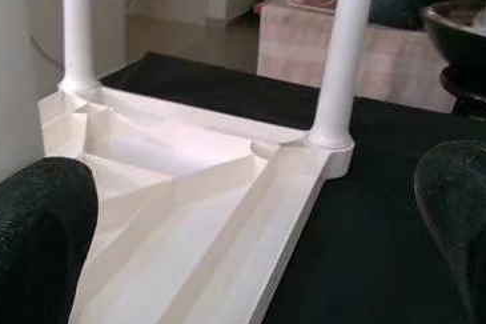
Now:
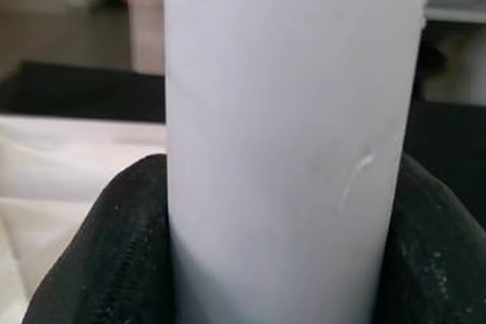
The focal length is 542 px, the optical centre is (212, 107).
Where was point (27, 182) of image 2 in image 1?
[124, 147]
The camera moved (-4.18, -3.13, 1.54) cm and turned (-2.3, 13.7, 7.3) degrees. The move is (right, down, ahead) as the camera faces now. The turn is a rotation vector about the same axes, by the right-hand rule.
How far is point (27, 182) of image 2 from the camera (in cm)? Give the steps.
Match in image 1: (124, 147)
Lens distortion: small
With the camera's turn undone = (124, 147) rotated by (2.3, -13.7, -7.3) degrees = (-11, 147)
Parallax in x = -11 - 27 = -38 px
Pixels from centre = -11 - 212 = -223 px
Depth = (focal length · move right - pixels from centre · move ahead) / parallax = (542 · (-4.18) - (-223) · 1.54) / (-38) = (-2265.56 - (-343.42)) / (-38) = -1922.14 / (-38) = 50.6 cm
